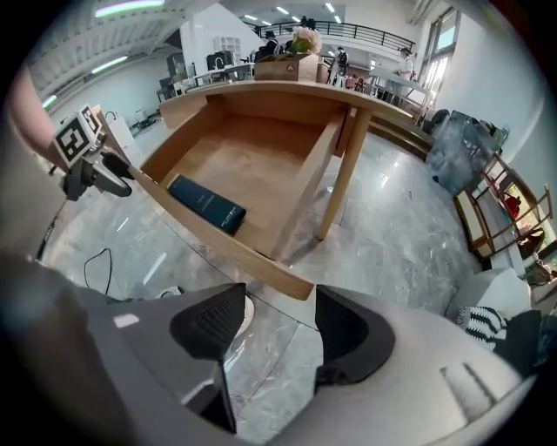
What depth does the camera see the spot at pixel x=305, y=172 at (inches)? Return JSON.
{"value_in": 5.5}

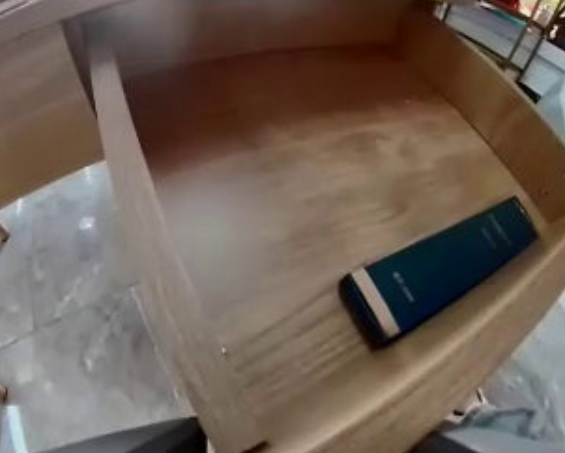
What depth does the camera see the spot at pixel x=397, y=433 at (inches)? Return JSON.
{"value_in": 3.0}

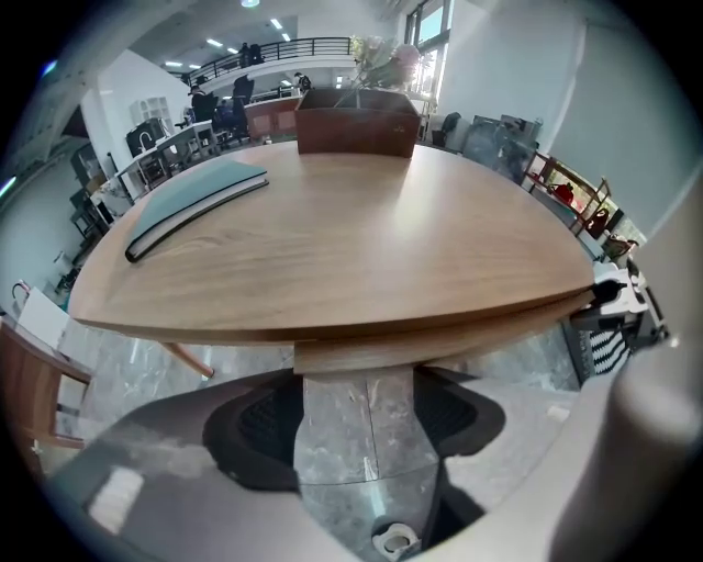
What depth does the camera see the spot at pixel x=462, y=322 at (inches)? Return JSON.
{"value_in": 2.9}

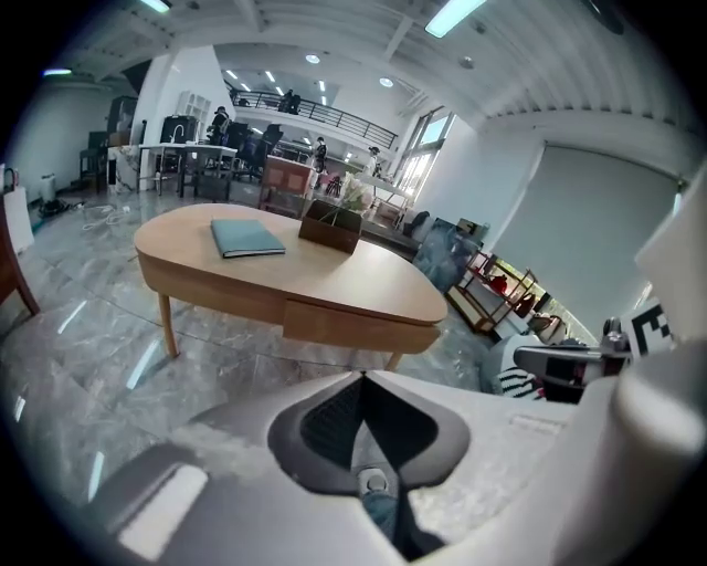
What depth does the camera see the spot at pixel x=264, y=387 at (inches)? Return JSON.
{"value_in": 19.1}

